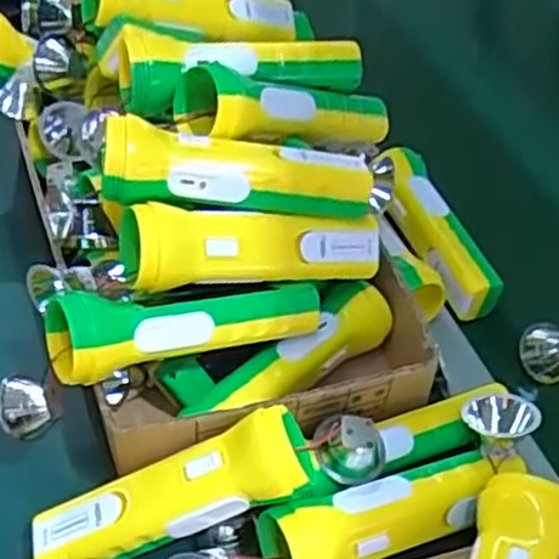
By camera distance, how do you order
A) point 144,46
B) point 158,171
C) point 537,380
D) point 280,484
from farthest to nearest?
point 537,380, point 144,46, point 158,171, point 280,484

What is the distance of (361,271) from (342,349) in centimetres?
5.4

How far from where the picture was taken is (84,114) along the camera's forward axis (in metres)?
0.597

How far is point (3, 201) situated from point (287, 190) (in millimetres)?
299

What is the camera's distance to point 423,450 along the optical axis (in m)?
0.489

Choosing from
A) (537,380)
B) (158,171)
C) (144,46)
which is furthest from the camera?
(537,380)

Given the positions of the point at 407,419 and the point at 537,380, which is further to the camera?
the point at 537,380

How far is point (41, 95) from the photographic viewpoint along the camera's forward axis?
64.5 centimetres

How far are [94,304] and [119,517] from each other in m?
0.120

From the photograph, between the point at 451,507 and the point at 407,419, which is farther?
the point at 407,419

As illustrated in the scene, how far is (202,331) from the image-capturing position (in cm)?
45.7

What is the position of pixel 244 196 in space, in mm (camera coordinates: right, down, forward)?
(-21, -49, 487)

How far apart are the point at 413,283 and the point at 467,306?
0.060m

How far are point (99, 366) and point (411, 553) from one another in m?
0.210

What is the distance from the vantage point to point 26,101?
0.652 m

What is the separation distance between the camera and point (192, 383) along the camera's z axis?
511 millimetres

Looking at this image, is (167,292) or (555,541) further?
(167,292)

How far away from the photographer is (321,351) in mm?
524

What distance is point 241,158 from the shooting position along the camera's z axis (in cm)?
49.6

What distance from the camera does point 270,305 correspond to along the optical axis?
0.488 m

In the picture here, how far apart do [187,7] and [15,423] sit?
0.343 meters

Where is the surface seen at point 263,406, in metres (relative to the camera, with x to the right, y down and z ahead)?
(-0.009, 0.072, 0.448)

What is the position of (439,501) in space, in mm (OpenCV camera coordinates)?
(93, 128, 456)
